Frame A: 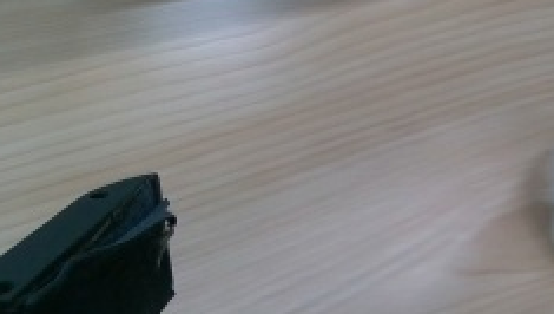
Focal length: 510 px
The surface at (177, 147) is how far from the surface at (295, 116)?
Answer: 2 inches.
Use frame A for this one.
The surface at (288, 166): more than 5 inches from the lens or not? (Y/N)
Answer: Y.
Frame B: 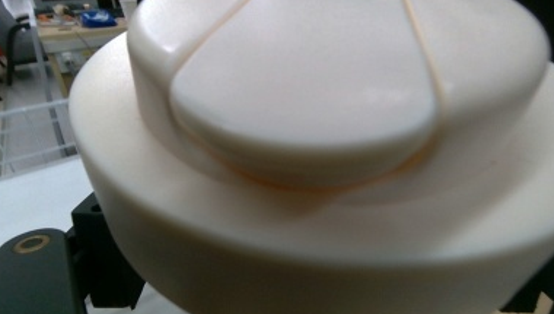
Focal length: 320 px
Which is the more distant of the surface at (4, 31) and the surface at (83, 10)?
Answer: The surface at (4, 31).
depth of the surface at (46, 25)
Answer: 51 inches.
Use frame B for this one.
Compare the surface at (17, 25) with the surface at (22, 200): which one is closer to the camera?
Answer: The surface at (22, 200).
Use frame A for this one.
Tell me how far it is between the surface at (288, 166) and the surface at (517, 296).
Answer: 4 inches.
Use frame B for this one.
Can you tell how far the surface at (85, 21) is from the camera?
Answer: 52 inches.
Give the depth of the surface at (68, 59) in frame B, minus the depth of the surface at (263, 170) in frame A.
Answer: 41 inches.
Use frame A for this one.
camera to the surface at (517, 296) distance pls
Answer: 6 inches.
